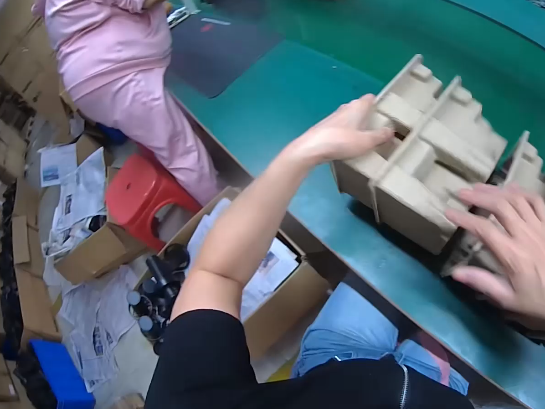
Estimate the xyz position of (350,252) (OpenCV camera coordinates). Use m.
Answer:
(0.125, 0.080, 0.437)

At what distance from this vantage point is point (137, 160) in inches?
46.24

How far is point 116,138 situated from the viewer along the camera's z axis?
2.08m

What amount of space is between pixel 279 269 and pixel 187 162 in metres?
0.51

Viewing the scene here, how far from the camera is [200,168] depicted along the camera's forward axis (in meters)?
1.06

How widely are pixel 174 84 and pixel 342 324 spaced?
0.86 meters

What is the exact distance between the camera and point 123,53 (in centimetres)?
64.7

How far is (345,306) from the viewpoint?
1.841 feet

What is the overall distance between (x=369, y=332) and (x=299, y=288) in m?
0.34

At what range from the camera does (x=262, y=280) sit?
2.905 ft

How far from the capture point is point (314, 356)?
505 mm

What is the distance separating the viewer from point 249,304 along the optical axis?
33.90 inches

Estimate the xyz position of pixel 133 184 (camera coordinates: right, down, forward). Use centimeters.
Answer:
(-60.7, -7.4, 109.9)

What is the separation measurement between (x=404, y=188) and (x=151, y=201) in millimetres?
1001

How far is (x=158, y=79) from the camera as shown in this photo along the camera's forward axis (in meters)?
0.78

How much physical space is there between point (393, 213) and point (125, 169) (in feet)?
3.91

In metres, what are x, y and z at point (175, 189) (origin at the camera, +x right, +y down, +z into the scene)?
(-0.397, -0.054, 1.097)

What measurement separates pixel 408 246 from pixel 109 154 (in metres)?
2.37
